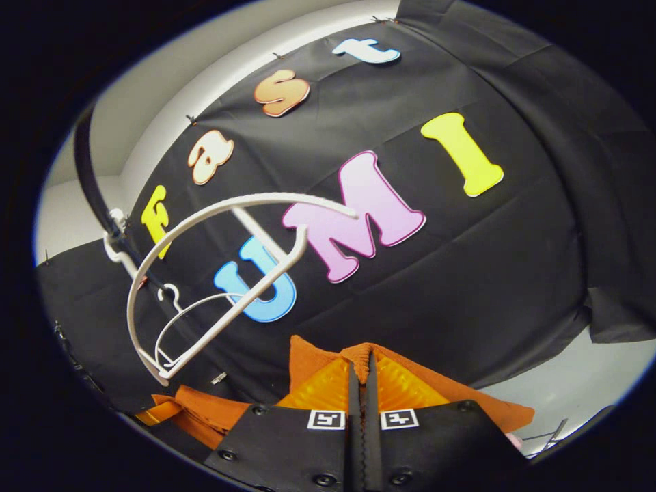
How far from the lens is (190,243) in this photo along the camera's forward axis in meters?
0.832

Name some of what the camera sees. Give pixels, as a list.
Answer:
- sweater [318, 359]

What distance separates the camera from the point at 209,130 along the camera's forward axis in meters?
0.728

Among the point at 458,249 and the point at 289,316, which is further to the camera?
the point at 289,316

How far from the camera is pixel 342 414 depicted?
0.061m

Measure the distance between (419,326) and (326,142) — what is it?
72.4 centimetres

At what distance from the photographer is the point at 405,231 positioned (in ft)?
1.879

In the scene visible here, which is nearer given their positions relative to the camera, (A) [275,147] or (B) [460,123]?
(B) [460,123]

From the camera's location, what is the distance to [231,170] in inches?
28.20

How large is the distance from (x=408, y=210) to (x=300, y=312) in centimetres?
50.0

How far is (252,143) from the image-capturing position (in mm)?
681

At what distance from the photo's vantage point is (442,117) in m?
0.497

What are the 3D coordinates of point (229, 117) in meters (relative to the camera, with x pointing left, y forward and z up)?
(0.444, 0.697, 0.604)

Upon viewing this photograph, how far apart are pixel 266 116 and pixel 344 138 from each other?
340 millimetres

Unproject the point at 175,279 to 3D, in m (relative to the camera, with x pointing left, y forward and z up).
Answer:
(0.744, 0.852, -0.173)

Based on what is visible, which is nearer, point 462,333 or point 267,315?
point 462,333

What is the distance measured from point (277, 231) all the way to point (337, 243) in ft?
0.672

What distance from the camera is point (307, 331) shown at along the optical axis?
699mm
